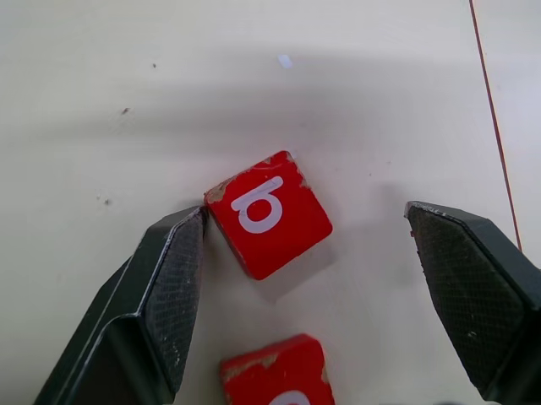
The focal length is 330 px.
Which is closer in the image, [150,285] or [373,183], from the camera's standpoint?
[150,285]

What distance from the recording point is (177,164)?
0.350 ft

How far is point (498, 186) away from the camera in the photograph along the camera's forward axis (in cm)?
14.4

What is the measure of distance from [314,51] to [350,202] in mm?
62

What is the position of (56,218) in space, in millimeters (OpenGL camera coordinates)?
(-60, -5, -94)

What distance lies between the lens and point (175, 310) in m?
0.071

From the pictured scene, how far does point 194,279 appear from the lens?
0.082 metres

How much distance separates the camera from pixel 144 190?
10.2 cm

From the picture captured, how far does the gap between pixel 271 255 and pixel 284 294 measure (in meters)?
0.017

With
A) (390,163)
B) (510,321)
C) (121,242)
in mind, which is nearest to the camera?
(510,321)

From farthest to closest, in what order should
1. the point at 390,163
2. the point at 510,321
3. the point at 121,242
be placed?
1. the point at 390,163
2. the point at 121,242
3. the point at 510,321

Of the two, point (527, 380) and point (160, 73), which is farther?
point (160, 73)

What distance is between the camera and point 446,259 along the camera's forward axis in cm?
8.0

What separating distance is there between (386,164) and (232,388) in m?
0.094

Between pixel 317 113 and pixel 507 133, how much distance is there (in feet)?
0.308

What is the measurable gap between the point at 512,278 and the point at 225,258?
0.241 feet

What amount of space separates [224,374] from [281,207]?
4.9cm

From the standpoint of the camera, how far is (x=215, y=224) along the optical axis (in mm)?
107

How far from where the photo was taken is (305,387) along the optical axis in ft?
0.309

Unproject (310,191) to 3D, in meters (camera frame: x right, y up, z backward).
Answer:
(0.014, 0.003, -0.104)

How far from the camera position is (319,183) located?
0.119 m

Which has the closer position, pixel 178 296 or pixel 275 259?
pixel 178 296

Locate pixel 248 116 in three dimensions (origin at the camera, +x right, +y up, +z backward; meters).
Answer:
(-0.006, 0.030, -0.117)
